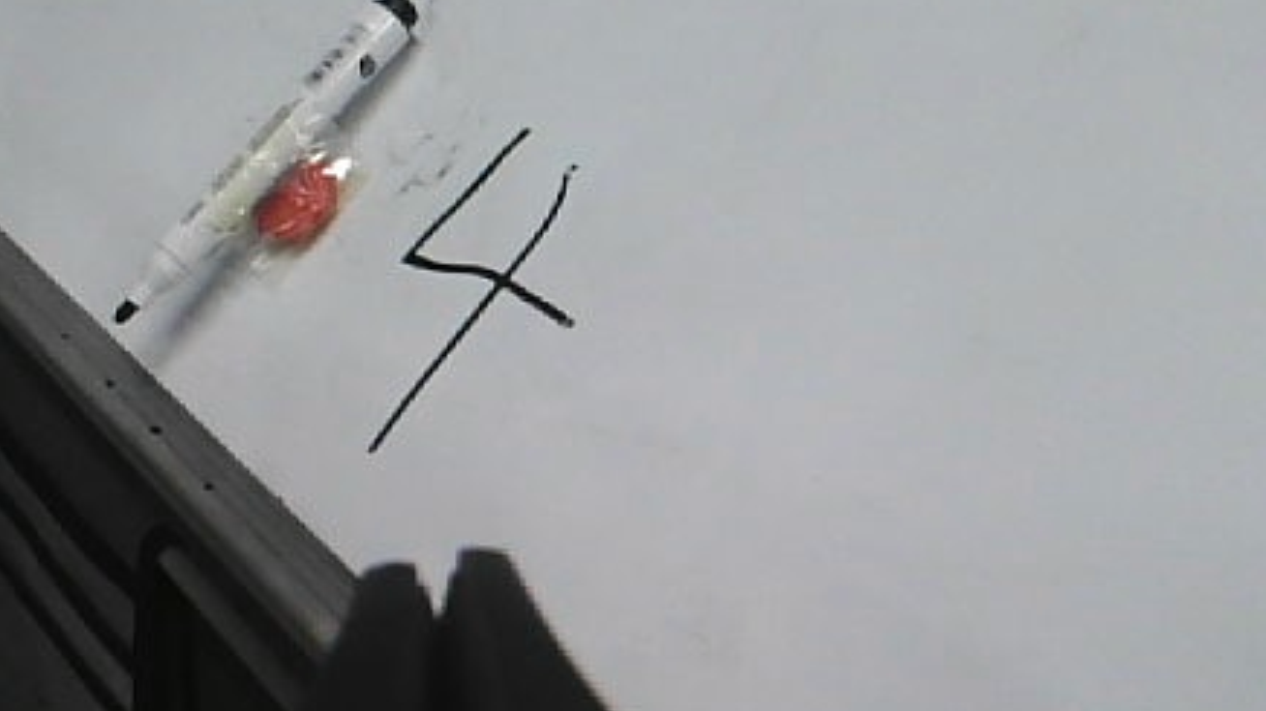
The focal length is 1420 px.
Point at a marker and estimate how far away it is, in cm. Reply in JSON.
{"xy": [378, 33], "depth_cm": 42.7}
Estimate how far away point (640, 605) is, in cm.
31.6
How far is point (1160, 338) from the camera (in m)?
0.286
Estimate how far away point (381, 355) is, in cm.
39.0
